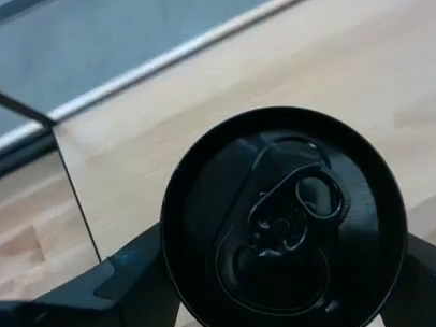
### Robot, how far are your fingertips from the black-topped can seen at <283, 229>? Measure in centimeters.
2.2 cm

